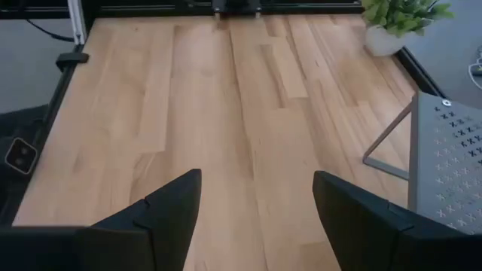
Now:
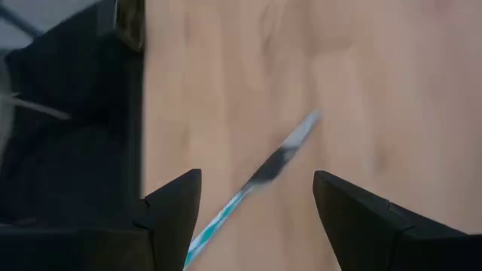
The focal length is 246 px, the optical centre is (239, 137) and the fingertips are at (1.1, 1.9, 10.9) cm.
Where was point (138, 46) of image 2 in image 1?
[27, 171]
